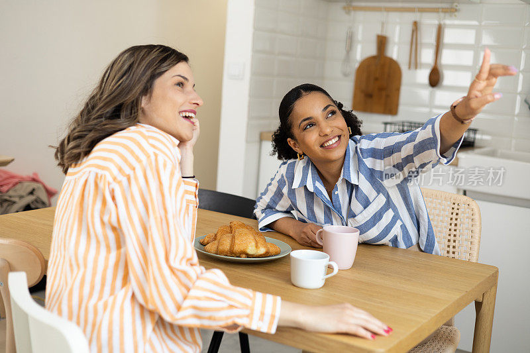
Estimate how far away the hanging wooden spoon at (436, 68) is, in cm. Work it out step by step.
Edge pixels: (438, 24), (436, 87)
Real size parallel to the image plane ≈ 37.1 cm
Size in the image = √((438 − 436)² + (87 − 24)²) = 63 px
Focal length ≈ 570 px
Distance = focal length × real size / size in the image = 570 × 37.1 / 63 = 335.7 cm
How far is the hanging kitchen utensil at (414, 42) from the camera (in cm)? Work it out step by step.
Edge pixels: (414, 20), (413, 68)
Real size parallel to the image plane ≈ 28.4 cm
Size in the image = √((414 − 413)² + (68 − 20)²) = 48 px
Distance = focal length × real size / size in the image = 570 × 28.4 / 48 = 337.2 cm
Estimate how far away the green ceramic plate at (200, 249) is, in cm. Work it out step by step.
Edge pixels: (195, 248), (291, 250)
Real size parallel to the image plane ≈ 23.6 cm
Size in the image = √((291 − 195)² + (250 − 248)²) = 96 px
Distance = focal length × real size / size in the image = 570 × 23.6 / 96 = 140.1 cm
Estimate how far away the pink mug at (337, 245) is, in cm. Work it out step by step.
Edge pixels: (340, 225), (340, 270)
Real size parallel to the image plane ≈ 10.4 cm
Size in the image = 270 − 225 = 45 px
Distance = focal length × real size / size in the image = 570 × 10.4 / 45 = 131.7 cm
